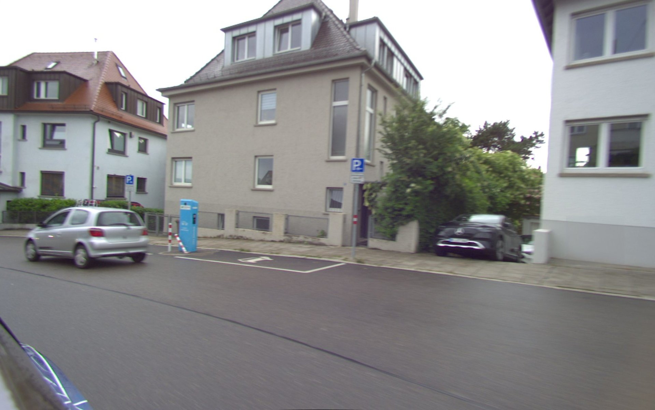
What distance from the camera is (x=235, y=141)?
17.0m

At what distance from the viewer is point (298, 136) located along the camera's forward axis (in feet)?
49.4

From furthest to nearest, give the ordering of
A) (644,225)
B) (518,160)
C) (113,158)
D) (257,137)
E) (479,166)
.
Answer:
(113,158) → (518,160) → (257,137) → (479,166) → (644,225)

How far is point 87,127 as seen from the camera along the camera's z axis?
2141cm

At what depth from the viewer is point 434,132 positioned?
39.4ft

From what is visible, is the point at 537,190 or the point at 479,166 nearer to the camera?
the point at 479,166

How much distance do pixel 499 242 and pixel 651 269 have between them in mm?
3300

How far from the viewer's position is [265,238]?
14764 millimetres

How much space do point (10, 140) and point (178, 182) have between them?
12.4 meters

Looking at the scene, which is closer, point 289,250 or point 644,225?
point 644,225

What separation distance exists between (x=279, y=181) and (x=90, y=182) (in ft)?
46.1

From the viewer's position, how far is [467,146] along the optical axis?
13.0 m

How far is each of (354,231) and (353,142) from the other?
3495 mm

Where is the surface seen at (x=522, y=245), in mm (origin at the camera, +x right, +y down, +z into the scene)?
(7299, 1469, 12405)

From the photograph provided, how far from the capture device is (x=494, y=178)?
17.1 m

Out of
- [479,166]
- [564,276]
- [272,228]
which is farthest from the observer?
[272,228]

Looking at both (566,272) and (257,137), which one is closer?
(566,272)

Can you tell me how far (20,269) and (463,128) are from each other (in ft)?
40.5

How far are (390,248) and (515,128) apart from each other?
3038cm

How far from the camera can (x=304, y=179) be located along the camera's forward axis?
14890 mm

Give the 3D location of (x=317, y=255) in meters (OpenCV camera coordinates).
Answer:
(-0.17, 1.58, 10.74)

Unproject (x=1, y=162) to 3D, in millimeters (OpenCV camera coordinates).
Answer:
(-20728, -2582, 21961)

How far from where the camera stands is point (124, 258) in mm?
8053
